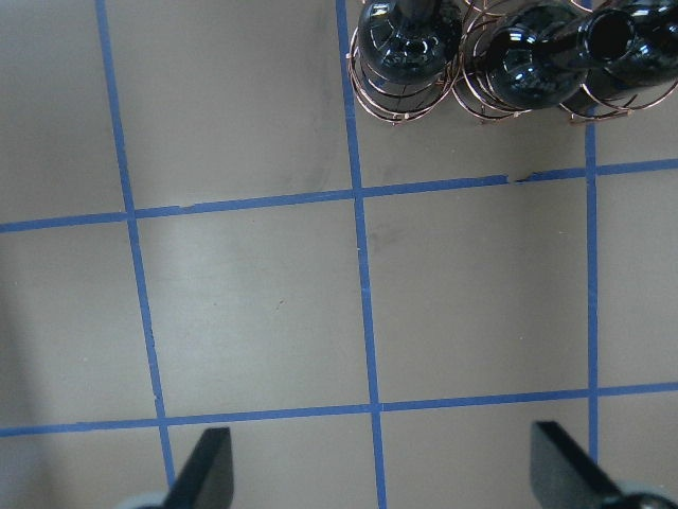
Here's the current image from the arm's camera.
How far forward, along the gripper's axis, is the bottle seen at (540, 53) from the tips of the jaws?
about 0.176 m
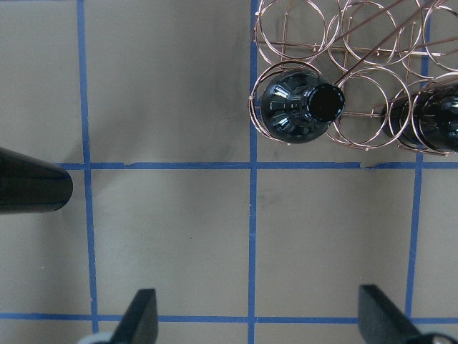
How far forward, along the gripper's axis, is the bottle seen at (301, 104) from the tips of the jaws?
about 0.084 m
